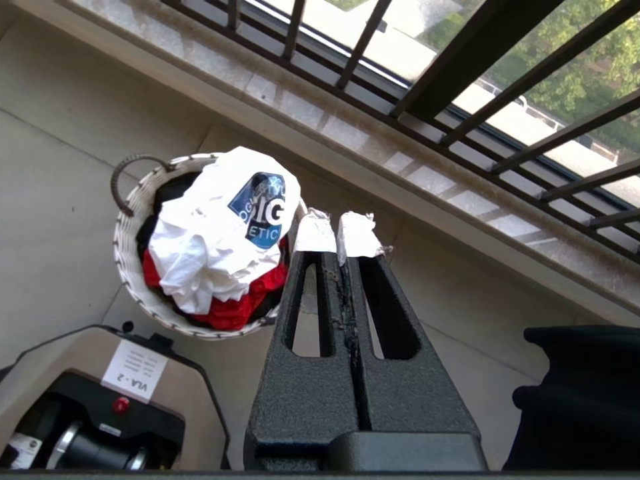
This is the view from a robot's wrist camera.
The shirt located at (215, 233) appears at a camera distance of 72.5 cm.
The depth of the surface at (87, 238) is 115.3 cm.
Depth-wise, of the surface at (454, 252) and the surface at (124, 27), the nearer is the surface at (124, 27).
